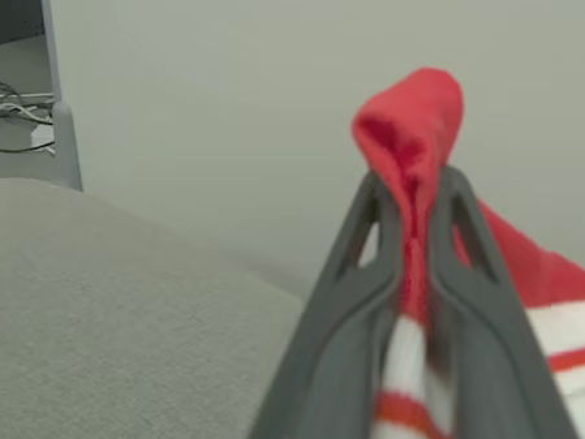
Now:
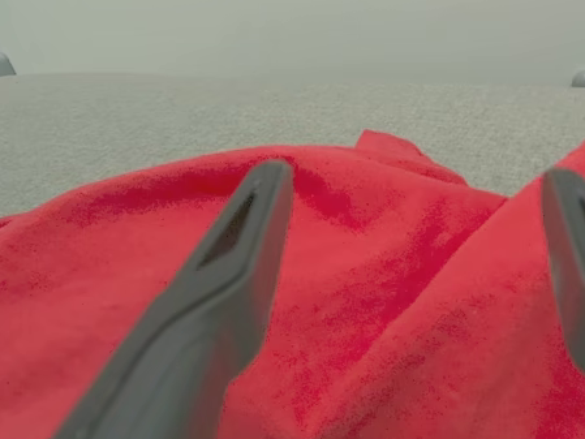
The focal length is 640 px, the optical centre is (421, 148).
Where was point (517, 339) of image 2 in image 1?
out of view
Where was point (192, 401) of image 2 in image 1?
on the gripper
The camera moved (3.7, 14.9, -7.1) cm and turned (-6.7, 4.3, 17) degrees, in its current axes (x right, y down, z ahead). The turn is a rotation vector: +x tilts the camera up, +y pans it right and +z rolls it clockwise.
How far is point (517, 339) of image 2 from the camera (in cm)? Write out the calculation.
Match in image 1: out of view, so can't triangulate
Estimated depth ≈ 16.9 cm
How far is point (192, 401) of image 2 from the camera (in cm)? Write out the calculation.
Match in image 1: it moves with the camera, so can't triangulate
Estimated depth ≈ 6.9 cm
